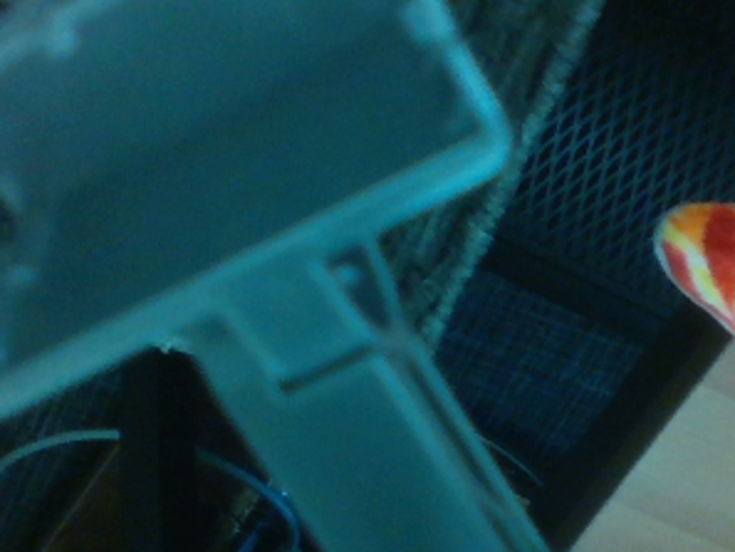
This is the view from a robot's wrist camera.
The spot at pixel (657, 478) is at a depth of 43.4 centimeters.
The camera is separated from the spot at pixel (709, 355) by 41.6 centimeters.
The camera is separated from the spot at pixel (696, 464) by 43.3 centimeters.
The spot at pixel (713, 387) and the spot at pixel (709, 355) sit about 1.0 centimeters from each other.
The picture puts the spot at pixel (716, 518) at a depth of 44.6 centimeters.
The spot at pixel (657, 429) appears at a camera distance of 42.4 centimeters.
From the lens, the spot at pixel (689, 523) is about 44.5 centimeters away.
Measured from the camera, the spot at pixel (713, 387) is 42.0 centimeters away.
